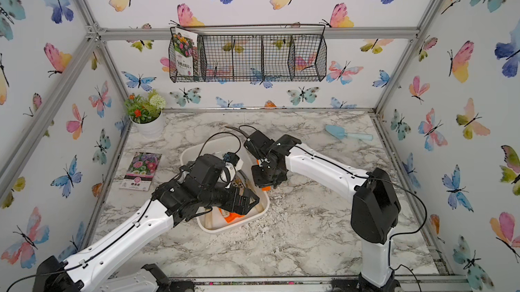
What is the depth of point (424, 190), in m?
0.991
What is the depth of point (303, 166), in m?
0.585
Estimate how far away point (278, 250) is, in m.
0.838
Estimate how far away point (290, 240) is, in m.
0.853
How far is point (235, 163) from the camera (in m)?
0.693
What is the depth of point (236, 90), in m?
1.213
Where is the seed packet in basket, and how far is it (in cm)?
(186, 43), 88.7 cm
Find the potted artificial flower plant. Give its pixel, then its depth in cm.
(145, 115), 102.2 cm
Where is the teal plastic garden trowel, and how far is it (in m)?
(339, 131), 1.152 m
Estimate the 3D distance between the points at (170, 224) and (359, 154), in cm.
85.3
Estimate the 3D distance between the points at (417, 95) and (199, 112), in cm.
91.4
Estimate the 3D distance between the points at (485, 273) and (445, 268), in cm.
13.7
